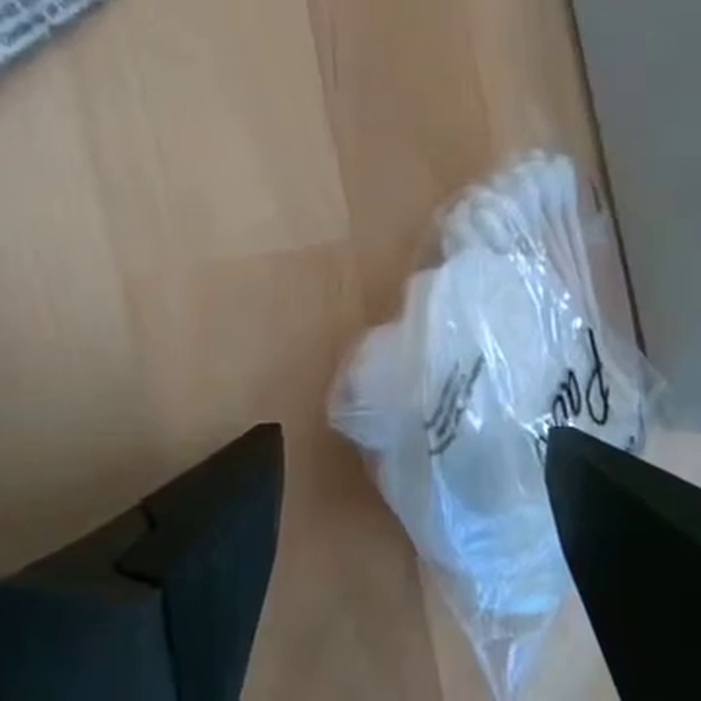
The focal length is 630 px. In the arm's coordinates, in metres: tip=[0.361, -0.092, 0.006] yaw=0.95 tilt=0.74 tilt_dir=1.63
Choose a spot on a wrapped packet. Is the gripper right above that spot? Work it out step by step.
Wrapped packet: pixel (493, 429)
Going straight down, the gripper lands at: (371, 449)
Error right in the image ≈ 0.027 m
Error up in the image ≈ 0.003 m
Image right, in the arm's axes = (cos(yaw), sin(yaw)) = (cos(0.95), sin(0.95)) = (0.582, 0.813)
Image up, in the arm's axes = (-sin(yaw), cos(yaw)) = (-0.813, 0.582)
Move = error right × image right + error up × image up = 0.027 × (0.582, 0.813) + 0.003 × (-0.813, 0.582) = (0.013, 0.024) m
Goal = tip + move = (0.361, -0.092) + (0.013, 0.024) = (0.374, -0.068) m
Distance to move = √(0.013² + 0.024²) = 0.027 m
Lined up (within 0.02 m)? 0.027 ≥ 0.02, so no
